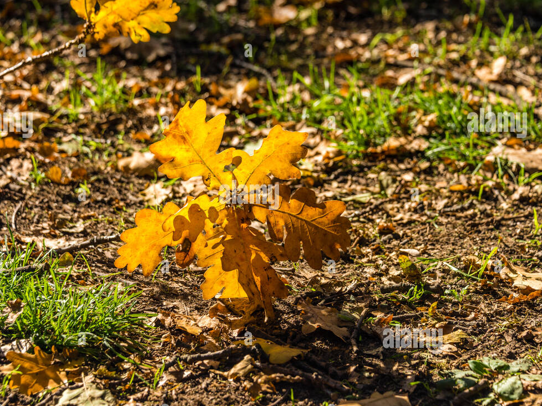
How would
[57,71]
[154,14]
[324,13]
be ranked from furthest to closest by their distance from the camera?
[324,13], [57,71], [154,14]

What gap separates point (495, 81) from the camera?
4085 millimetres

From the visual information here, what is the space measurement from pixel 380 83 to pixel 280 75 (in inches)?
28.1

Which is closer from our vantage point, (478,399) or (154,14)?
(478,399)

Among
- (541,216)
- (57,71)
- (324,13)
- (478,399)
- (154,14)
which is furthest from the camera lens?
(324,13)

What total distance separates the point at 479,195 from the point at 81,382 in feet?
7.49

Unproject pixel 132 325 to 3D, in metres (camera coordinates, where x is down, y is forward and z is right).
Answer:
(0.48, 2.18, -0.54)

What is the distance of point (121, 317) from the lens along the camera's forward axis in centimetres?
215

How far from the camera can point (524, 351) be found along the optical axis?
7.11 ft

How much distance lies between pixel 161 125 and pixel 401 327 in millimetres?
2158

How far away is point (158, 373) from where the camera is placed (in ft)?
6.54

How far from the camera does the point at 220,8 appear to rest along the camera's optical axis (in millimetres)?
4984

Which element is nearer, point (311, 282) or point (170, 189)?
point (311, 282)

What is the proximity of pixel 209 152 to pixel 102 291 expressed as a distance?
0.73 m

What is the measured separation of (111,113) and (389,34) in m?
2.40

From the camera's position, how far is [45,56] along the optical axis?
252 cm

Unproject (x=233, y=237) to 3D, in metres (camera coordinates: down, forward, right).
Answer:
(0.13, 2.05, -0.14)

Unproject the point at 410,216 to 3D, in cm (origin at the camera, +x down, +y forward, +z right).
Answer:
(8, 306, 75)

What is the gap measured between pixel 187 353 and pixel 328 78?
2.71 m

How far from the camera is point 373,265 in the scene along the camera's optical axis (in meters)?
2.70

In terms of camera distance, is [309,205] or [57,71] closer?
[309,205]

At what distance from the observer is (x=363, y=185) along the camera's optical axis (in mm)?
3325

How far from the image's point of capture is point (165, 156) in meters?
2.02
